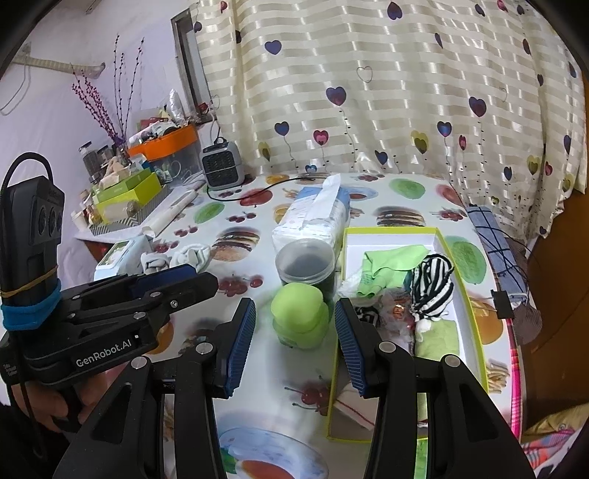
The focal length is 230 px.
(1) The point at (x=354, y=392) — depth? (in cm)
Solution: 15.2 centimeters
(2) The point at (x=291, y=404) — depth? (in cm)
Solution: 18.6 centimeters
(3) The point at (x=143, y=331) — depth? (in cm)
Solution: 8.3 centimeters
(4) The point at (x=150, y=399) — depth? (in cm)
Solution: 5.1 centimeters
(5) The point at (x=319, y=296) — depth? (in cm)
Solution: 21.4 centimeters
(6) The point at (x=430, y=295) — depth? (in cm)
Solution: 18.0 centimeters
